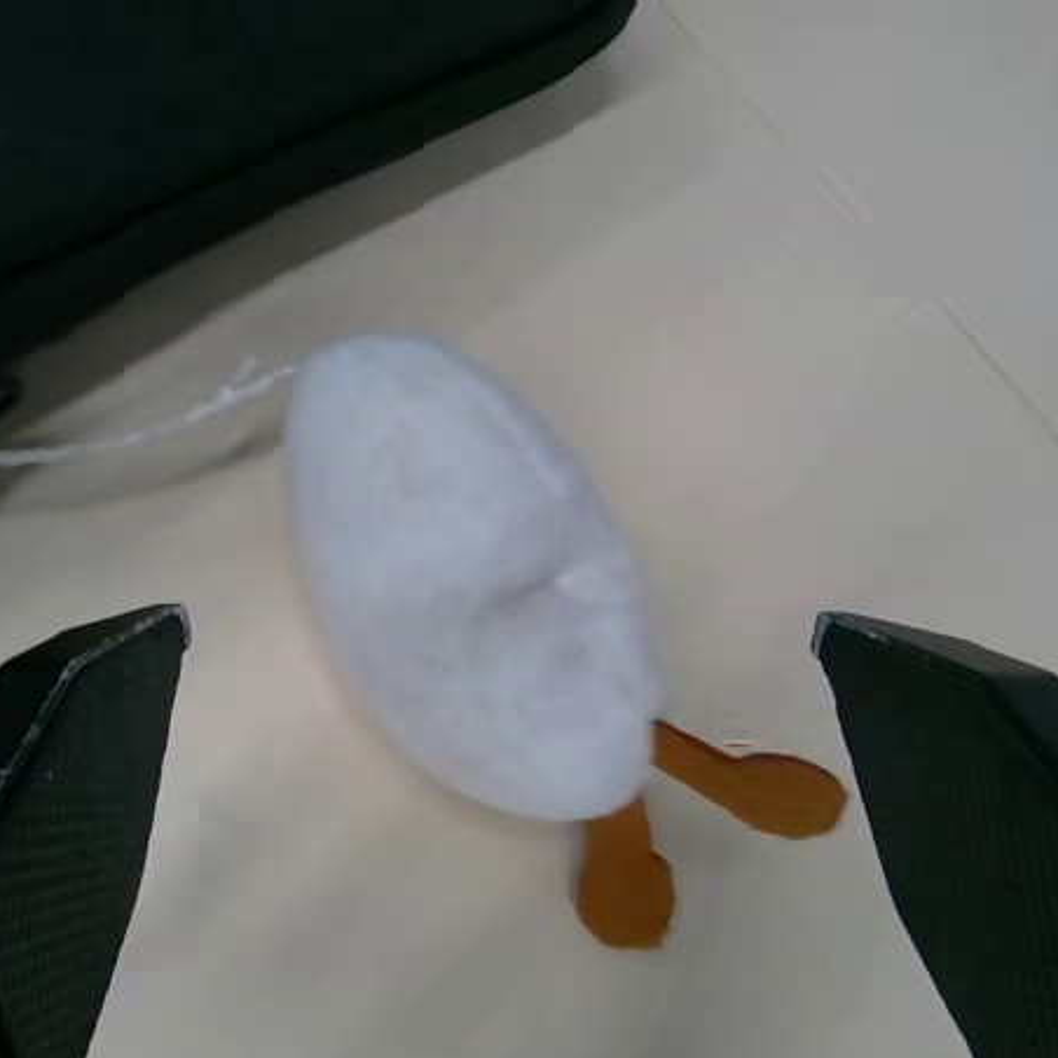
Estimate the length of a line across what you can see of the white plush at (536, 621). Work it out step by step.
Physical span ≈ 5.1 cm
Edge pixels: (389, 741), (629, 546)
Span in the image = √((629 − 389)² + (741 − 546)²) = 309 px
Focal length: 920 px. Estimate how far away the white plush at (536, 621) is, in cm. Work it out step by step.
Distance = focal length × physical span / span in the image = 920 × 5.1 / 309 = 15.2 cm
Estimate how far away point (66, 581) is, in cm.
15.8
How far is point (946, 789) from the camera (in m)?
0.078
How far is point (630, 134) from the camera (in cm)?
24.3
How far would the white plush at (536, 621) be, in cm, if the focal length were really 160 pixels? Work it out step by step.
Distance = focal length × physical span / span in the image = 160 × 5.1 / 309 = 2.6 cm
